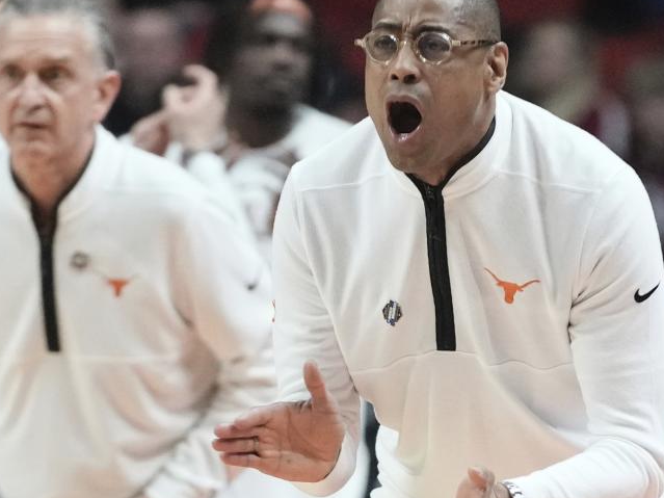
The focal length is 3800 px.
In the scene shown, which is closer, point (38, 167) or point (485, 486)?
point (485, 486)

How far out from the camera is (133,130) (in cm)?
1152

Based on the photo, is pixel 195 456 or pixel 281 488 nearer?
pixel 195 456

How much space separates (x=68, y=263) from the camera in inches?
365

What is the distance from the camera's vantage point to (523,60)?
57.0 ft

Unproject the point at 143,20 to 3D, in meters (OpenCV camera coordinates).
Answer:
(-0.75, -0.92, 15.25)

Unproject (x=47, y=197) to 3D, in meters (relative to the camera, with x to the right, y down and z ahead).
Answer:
(-0.70, -0.13, 9.31)

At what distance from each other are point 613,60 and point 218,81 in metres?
6.45

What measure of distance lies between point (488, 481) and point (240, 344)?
2.84 metres

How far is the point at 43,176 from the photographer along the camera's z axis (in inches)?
364

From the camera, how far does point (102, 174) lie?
9.32m

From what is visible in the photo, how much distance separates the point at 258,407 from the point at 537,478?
2.19ft

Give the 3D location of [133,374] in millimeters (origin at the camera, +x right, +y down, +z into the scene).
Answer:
(-486, 308, 9299)

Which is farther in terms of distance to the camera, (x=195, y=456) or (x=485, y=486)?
(x=195, y=456)

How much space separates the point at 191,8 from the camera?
18295 millimetres

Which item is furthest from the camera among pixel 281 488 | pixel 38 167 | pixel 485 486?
pixel 281 488

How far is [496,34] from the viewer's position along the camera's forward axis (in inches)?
280

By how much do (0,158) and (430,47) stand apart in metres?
2.86

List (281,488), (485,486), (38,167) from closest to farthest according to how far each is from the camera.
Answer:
(485,486)
(38,167)
(281,488)

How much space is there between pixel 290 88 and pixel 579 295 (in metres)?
5.11

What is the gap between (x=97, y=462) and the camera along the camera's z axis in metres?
9.31

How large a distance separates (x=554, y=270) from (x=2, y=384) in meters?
2.63

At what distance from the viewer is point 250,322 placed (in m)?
9.39
